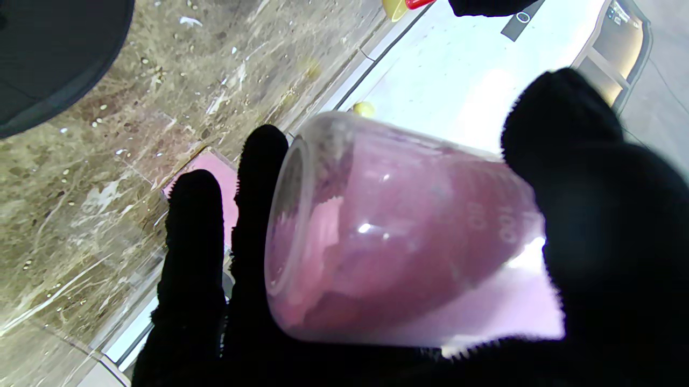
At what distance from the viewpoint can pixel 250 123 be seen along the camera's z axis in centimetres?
29.9

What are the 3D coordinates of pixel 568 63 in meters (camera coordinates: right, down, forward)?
(0.489, -0.270, 0.606)

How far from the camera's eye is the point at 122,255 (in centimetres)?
25.6

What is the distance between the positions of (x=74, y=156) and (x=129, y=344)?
0.455 m

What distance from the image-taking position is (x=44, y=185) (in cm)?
13.2

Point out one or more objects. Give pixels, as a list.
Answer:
- pink measuring cup (398,236)

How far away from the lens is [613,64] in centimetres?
62.3

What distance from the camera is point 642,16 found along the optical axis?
67.8cm

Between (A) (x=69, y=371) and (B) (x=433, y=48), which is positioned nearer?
(A) (x=69, y=371)

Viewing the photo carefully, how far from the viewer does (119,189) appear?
7.23 inches

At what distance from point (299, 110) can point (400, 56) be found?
303mm

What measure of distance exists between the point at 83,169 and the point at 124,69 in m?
0.058

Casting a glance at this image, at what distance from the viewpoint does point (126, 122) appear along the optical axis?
0.151m

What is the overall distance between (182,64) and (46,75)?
0.075 m

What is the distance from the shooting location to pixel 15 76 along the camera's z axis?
3.25 inches

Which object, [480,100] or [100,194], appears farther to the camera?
[480,100]

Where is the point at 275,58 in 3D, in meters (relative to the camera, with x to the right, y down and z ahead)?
(-0.049, -0.113, 0.247)

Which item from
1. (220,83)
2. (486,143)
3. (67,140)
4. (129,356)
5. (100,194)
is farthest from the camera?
(486,143)
